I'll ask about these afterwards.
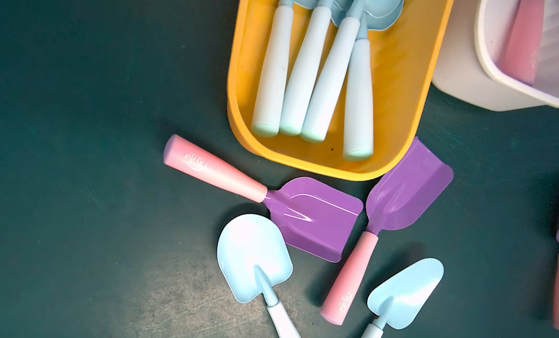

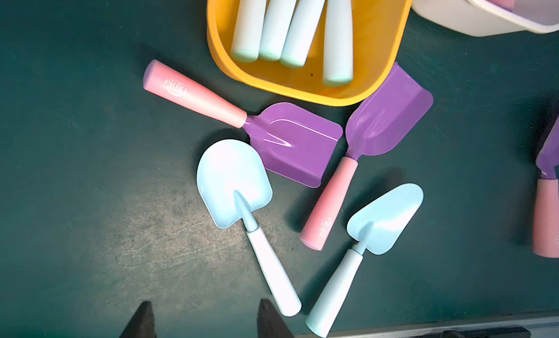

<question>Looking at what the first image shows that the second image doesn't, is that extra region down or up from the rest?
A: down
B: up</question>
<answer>B</answer>
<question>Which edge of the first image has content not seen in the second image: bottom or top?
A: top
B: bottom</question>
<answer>A</answer>
